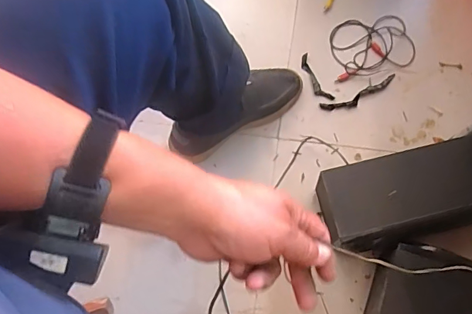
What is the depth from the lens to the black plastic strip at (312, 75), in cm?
81.8
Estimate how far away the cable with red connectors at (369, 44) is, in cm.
83.7
